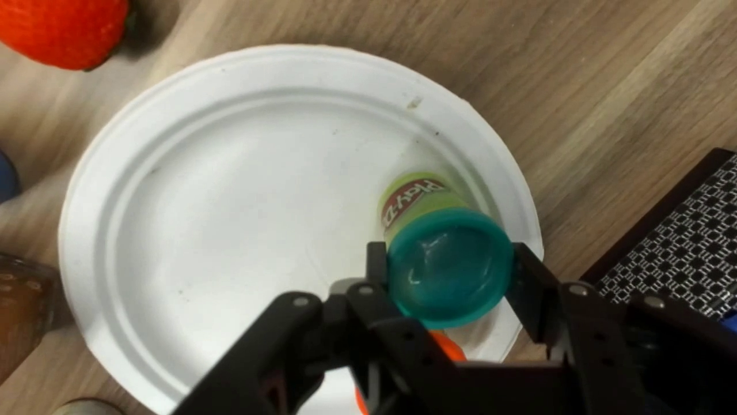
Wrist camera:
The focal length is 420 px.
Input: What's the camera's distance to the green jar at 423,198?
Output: ~16.7 cm.
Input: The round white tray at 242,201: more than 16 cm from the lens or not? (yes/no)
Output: Yes.
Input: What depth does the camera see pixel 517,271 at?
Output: ~15.4 cm.
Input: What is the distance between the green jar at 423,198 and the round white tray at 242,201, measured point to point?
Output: ~8.5 cm.
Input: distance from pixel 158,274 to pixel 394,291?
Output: ~12.1 cm.
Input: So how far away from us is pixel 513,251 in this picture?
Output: ~15.5 cm.
